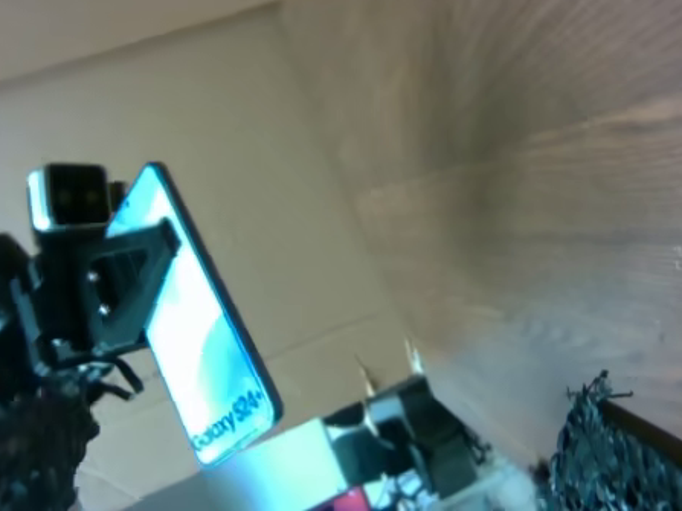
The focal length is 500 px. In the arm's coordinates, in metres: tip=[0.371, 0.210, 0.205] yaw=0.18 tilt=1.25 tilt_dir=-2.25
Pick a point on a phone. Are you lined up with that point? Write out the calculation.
Phone: at (209, 363)
Going straight down, the gripper lands: right of the image
Gap right in the image ≈ -0.064 m
Gap up in the image ≈ -0.153 m
Image right, in the arm's axes = (cos(yaw), sin(yaw)) = (cos(0.18), sin(0.18)) = (0.984, 0.179)
Image up, in the arm's axes = (-sin(yaw), cos(yaw)) = (-0.179, 0.984)
Move = gap right × image right + gap up × image up = -0.064 × (0.984, 0.179) + (-0.153) × (-0.179, 0.984) = (-0.036, -0.162) m
New position = tip + move = (0.371, 0.210) + (-0.036, -0.162) = (0.335, 0.048) m
Length of the move = √((-0.036)² + (-0.162)²) = 0.166 m
Lined up (within 0.02 m)? 0.166 ≥ 0.02, so no
